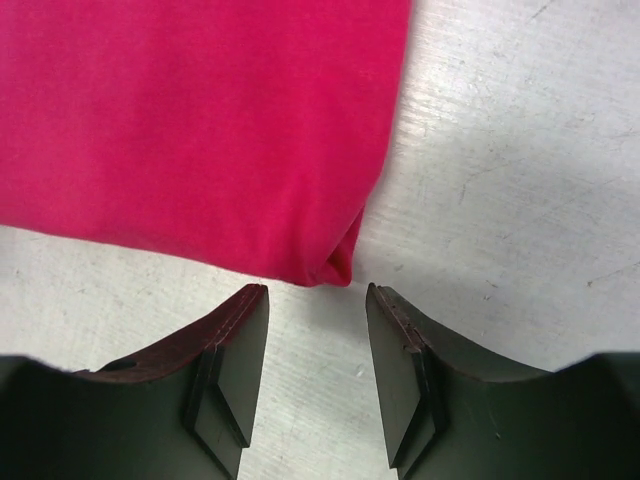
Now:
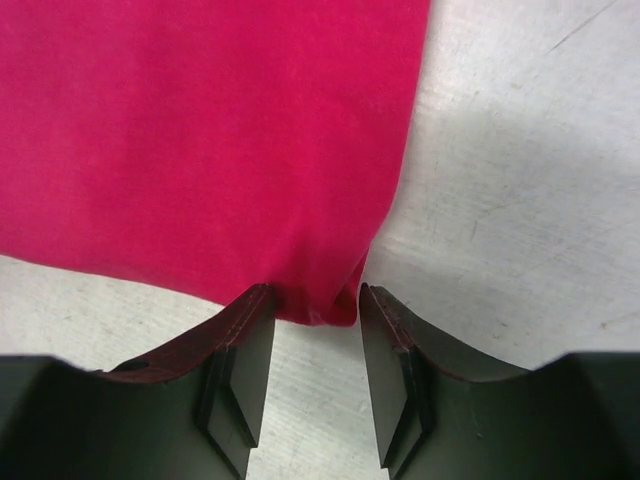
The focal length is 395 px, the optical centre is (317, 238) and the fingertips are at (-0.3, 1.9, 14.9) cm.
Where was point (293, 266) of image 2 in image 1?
[291, 229]
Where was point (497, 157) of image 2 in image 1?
[482, 123]
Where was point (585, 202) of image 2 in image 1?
[568, 163]
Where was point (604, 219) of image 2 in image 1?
[587, 179]
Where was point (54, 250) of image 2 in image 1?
[70, 220]
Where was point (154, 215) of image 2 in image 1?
[162, 183]
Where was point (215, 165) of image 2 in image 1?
[218, 135]
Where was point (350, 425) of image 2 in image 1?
[348, 390]
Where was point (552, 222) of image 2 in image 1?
[537, 184]
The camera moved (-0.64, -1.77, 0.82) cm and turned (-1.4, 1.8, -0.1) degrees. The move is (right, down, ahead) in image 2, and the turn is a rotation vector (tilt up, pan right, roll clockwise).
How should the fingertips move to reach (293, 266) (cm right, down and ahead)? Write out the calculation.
In image 1: (291, 229)
Lens distortion: small
With the camera's turn undone = (291, 229) rotated by (1.4, -1.8, 0.1) degrees = (279, 219)
Parallax in y = 219 − 266 = -47 px
Pixels from centre = 219 − 238 = -19 px
Depth = (focal length × move down − pixels from centre × move ahead) / parallax = (395 × (-1.77) − (-19) × 0.82) / (-47) = (-699.15 − (-15.58)) / (-47) = -683.57 / (-47) = 14.5 cm
Right of the camera = (x − centre x) × depth / focal length = (293 − 317) × 14.5 / 395 = -0.9 cm
Down from the camera = (y − centre y) × depth / focal length = (266 − 238) × 14.5 / 395 = 1.0 cm
Offset = (right, down, depth) − fingertips = (-0.9, 1.0, 14.5) − (-0.3, 1.9, 14.9) = (-0.6, -0.9, -0.4) cm
Is that point where the fingertips would close? yes
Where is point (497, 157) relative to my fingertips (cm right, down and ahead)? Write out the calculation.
In image 1: (482, 123)
Lens distortion: small
With the camera's turn undone = (482, 123) rotated by (1.4, -1.8, 0.1) degrees = (469, 114)
Parallax in y = 114 − 157 = -43 px
Pixels from centre = 114 − 238 = -124 px
Depth = (focal length × move down − pixels from centre × move ahead) / parallax = (395 × (-1.77) − (-124) × 0.82) / (-43) = (-699.15 − (-101.68)) / (-43) = -597.47 / (-43) = 13.9 cm
Right of the camera = (x − centre x) × depth / focal length = (497 − 317) × 13.9 / 395 = 6.3 cm
Down from the camera = (y − centre y) × depth / focal length = (157 − 238) × 13.9 / 395 = -2.9 cm
Offset = (right, down, depth) − fingertips = (6.3, -2.9, 13.9) − (-0.3, 1.9, 14.9) = (6.6, -4.8, -1.0) cm
Is that point where the fingertips would close? no
